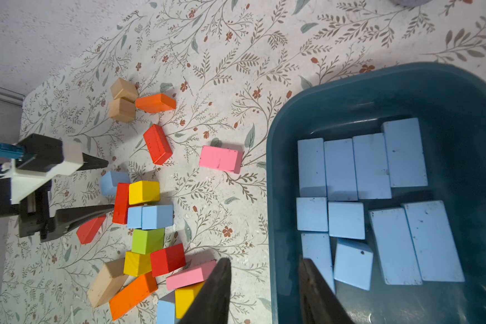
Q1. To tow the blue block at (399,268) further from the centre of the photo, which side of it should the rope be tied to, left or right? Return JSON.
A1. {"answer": "right"}

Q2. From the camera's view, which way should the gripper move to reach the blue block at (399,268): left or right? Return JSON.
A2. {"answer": "right"}

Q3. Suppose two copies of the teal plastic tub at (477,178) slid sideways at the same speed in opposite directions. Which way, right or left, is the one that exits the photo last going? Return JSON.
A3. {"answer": "left"}

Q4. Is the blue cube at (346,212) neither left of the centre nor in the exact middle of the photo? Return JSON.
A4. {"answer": "yes"}

